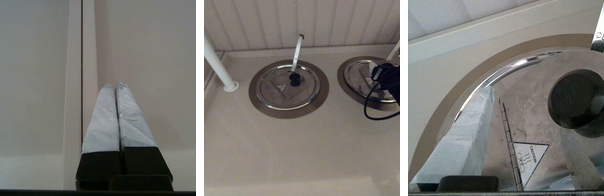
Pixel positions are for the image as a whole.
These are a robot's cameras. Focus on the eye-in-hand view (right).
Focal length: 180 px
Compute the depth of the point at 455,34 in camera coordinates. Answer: Its depth is about 29.1cm.
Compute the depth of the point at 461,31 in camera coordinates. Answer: Its depth is about 28.8cm.
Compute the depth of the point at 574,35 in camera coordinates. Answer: Its depth is about 22.7cm.
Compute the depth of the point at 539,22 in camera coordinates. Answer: Its depth is about 27.7cm.
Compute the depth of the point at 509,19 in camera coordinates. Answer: Its depth is about 27.6cm.
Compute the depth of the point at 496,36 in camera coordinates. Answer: Its depth is about 29.1cm.
